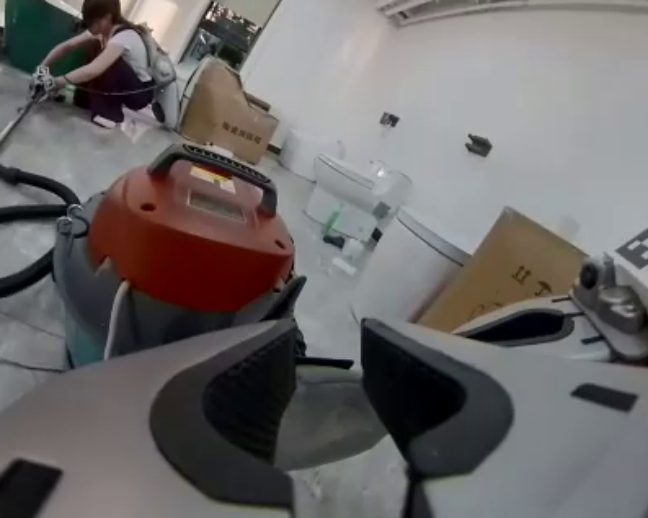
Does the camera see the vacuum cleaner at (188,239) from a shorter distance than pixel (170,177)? yes
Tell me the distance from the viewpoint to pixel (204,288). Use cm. approx. 19.2 centimeters
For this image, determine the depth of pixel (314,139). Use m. approx. 2.488 meters
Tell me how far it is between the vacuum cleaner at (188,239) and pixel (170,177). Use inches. approx. 4.1 inches
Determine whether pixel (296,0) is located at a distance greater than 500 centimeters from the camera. no
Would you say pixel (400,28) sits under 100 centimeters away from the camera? no
